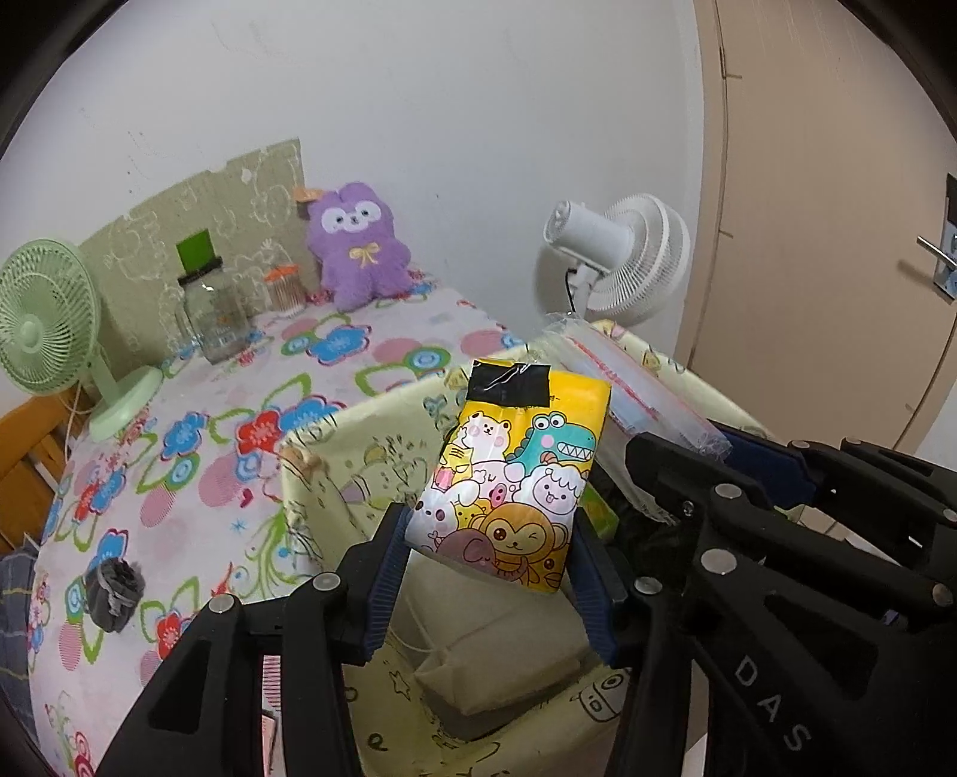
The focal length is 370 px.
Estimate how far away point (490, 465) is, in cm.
11.5
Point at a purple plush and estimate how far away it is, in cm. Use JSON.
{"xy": [350, 233], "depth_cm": 45.5}
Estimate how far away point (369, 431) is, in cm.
16.7
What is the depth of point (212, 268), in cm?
36.1
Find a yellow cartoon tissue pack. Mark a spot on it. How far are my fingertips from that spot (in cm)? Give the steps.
Where the fingertips would meet: at (481, 513), depth ≈ 13.1 cm
Yellow cartoon tissue pack: at (493, 511), depth ≈ 10.8 cm
Forward = object depth - fingertip depth = 10.8 - 13.1 = -2.3 cm
Right of the fingertips ≈ 0.4 cm
Down from the fingertips ≈ -0.7 cm
Straight-line distance = √(forward² + right² + down²) = √((-2.3)² + 0.4² + (-0.7)²) = 2.4 cm
